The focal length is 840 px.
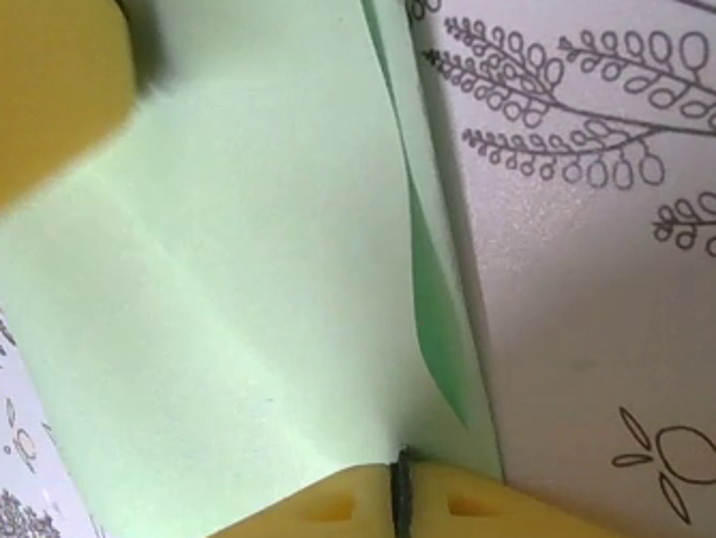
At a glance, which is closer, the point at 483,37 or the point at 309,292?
the point at 483,37

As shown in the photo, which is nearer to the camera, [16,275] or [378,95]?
[378,95]

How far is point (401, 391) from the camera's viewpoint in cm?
9.2

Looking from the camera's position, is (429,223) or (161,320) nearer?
(429,223)

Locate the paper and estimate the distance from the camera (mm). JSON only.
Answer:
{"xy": [239, 168], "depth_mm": 95}

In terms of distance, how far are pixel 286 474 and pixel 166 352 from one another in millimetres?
24

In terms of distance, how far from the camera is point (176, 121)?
9.8 centimetres

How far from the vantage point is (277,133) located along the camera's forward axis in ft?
0.29

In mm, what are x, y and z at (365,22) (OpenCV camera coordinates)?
(1, -23, 76)

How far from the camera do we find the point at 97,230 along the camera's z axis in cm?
11.8

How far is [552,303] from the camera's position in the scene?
0.07m

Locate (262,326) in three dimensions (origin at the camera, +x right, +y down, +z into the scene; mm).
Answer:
(-11, 7, 103)

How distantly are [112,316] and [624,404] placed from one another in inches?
3.06

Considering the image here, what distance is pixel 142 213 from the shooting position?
110mm

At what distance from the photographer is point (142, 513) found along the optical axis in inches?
5.60

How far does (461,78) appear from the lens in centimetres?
7.2

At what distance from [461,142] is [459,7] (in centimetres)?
1.2
